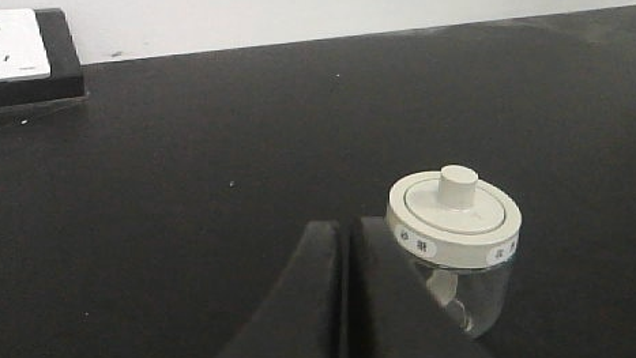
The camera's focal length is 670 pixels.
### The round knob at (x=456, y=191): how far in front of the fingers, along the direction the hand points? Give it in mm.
237 millimetres.

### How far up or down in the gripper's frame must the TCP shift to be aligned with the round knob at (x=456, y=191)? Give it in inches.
4.7 inches down.

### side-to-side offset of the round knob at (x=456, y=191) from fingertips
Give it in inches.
2.7 inches right.

